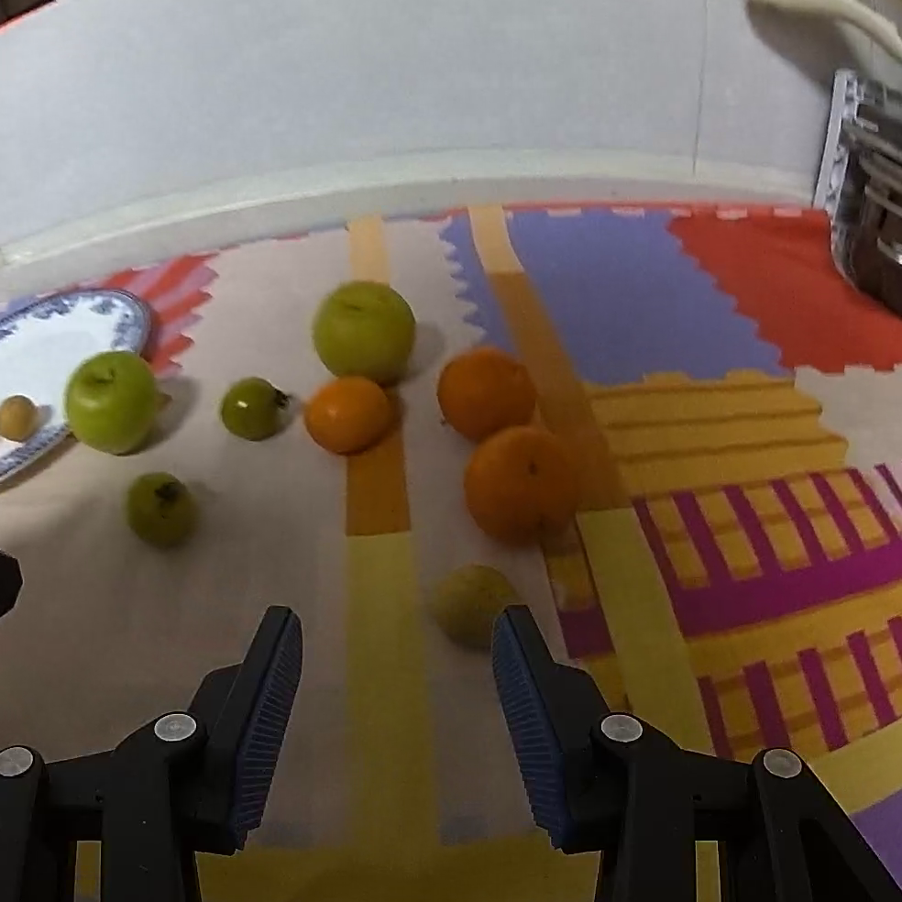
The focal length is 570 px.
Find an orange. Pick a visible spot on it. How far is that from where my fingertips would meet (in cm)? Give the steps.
Where the fingertips would meet: at (402, 624), depth ≈ 12.9 cm
Orange: at (518, 473), depth ≈ 18.3 cm
Ahead = object depth - fingertip depth = 18.3 - 12.9 = 5.4 cm
Right of the fingertips ≈ 3.8 cm
Down from the fingertips ≈ -3.5 cm
Distance = sqrt(ahead^2 + right^2 + down^2) = sqrt(5.4^2 + 3.8^2 + (-3.5)^2) = 7.5 cm
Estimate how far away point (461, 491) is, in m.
0.222
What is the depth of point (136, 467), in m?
0.250
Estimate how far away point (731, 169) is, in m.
0.356
